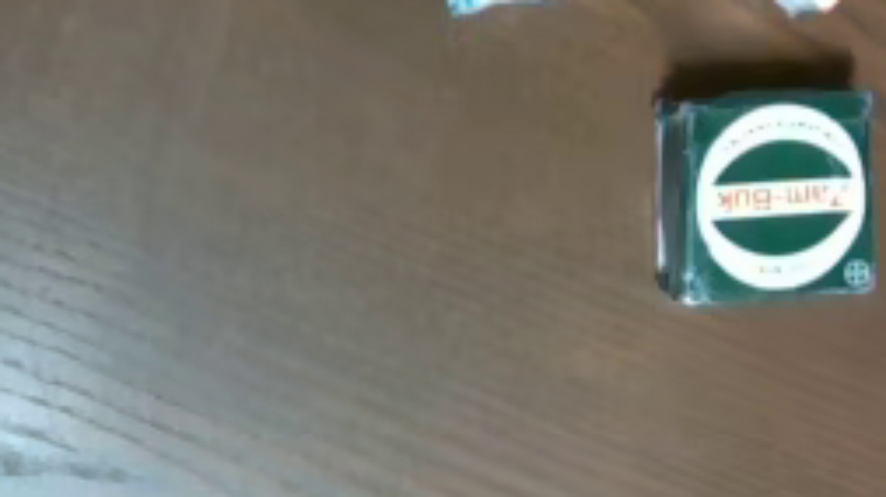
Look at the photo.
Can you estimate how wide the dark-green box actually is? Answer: Around 0.065 meters
